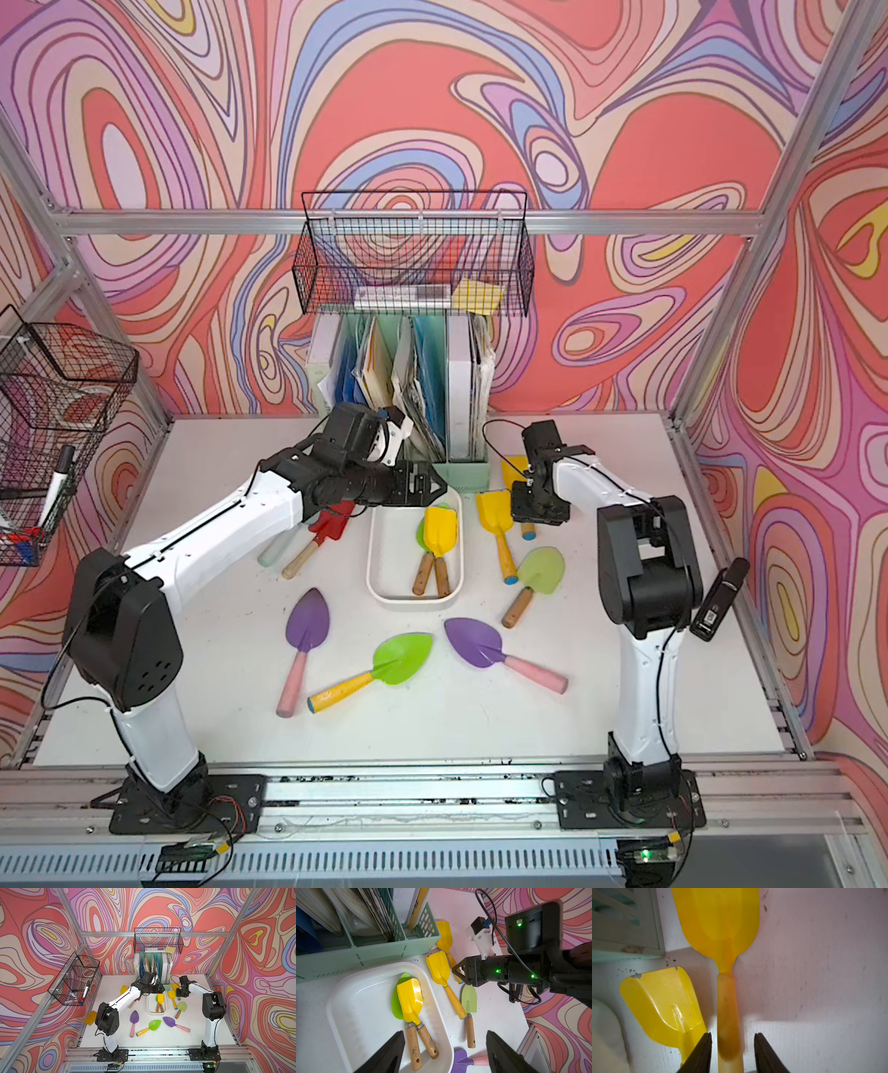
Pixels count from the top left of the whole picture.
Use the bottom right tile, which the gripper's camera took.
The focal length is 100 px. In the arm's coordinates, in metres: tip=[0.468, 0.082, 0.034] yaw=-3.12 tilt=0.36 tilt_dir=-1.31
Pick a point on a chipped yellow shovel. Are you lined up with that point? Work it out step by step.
Chipped yellow shovel: at (662, 1003)
Going straight down, the gripper lands at: (737, 1025)
Gap right in the image ~ -0.084 m
Gap up in the image ~ 0.024 m
Image right, in the arm's axes = (cos(yaw), sin(yaw)) = (cos(-3.12), sin(-3.12)) = (-1.000, -0.022)
Image up, in the arm's axes = (-sin(yaw), cos(yaw)) = (0.022, -1.000)
Move = gap right * image right + gap up * image up = -0.084 * (-1.000, -0.022) + 0.024 * (0.022, -1.000) = (0.085, -0.022) m
Goal = tip + move = (0.468, 0.082) + (0.085, -0.022) = (0.553, 0.060) m
Length of the move = sqrt(0.085**2 + (-0.022)**2) = 0.088 m
Lined up (within 0.02 m)? 0.088 >= 0.02, so no
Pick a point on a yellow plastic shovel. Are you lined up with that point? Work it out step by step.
Yellow plastic shovel: at (726, 928)
Going straight down, the gripper lands at: (737, 1025)
Gap right in the image ~ -0.011 m
Gap up in the image ~ 0.095 m
Image right, in the arm's axes = (cos(yaw), sin(yaw)) = (cos(-3.12), sin(-3.12)) = (-1.000, -0.022)
Image up, in the arm's axes = (-sin(yaw), cos(yaw)) = (0.022, -1.000)
Move = gap right * image right + gap up * image up = -0.011 * (-1.000, -0.022) + 0.095 * (0.022, -1.000) = (0.013, -0.095) m
Goal = tip + move = (0.468, 0.082) + (0.013, -0.095) = (0.481, -0.013) m
Length of the move = sqrt(0.013**2 + (-0.095)**2) = 0.096 m
Lined up (within 0.02 m)? 0.096 >= 0.02, so no
